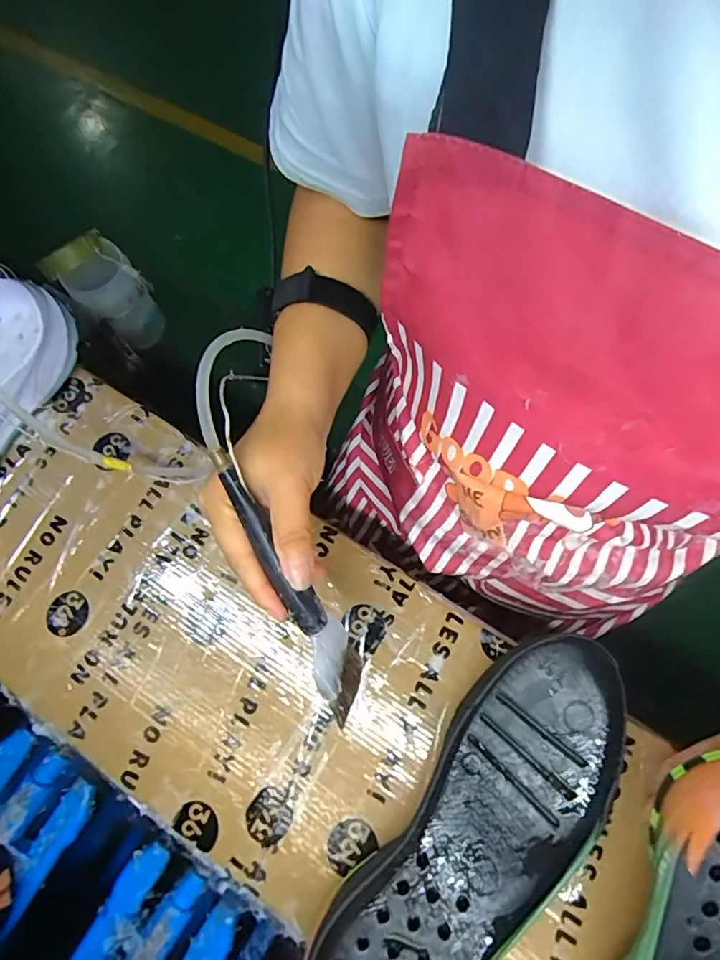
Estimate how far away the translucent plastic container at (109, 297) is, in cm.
56.8
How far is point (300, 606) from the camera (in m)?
0.253
